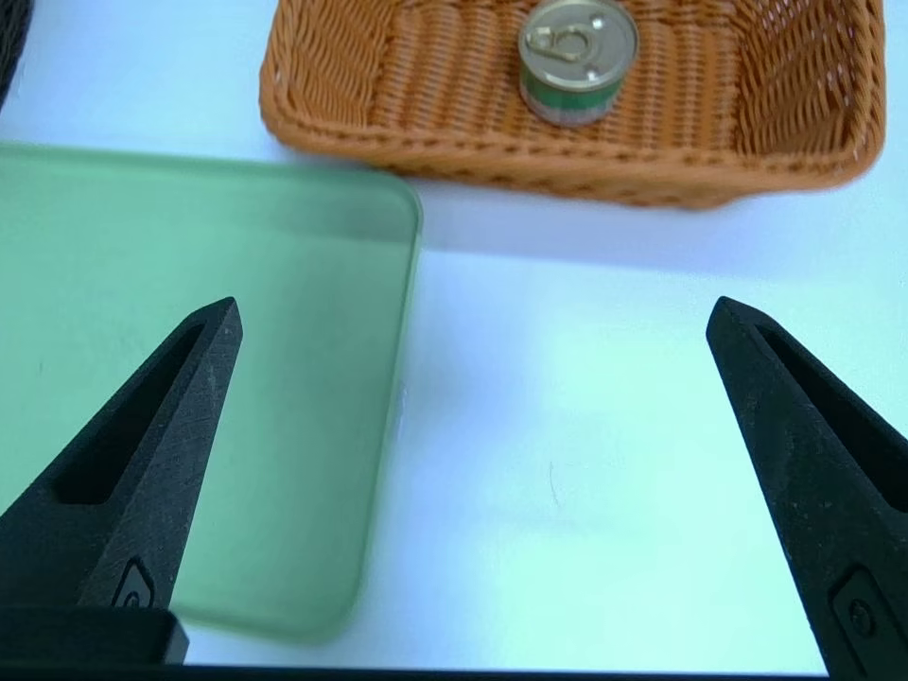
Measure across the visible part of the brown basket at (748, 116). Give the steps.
Physical size ≈ 28.9 cm
Edges: (260, 104), (883, 104)
Apparent size = 883 - 260 = 623 px
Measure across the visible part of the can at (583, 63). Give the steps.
Physical size ≈ 6.0 cm
Edges: (521, 63), (632, 63)
Apparent size = 632 - 521 = 111 px
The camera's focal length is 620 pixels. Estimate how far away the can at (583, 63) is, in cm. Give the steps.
Distance = focal length * physical size / apparent size = 620 * 6.0 / 111 = 33.5 cm
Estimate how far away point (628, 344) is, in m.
0.341
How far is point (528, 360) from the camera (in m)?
0.344
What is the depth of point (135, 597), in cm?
7.5
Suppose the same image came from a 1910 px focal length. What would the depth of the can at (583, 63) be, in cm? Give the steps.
Distance = focal length * physical size / apparent size = 1910 * 6.0 / 111 = 103.2 cm
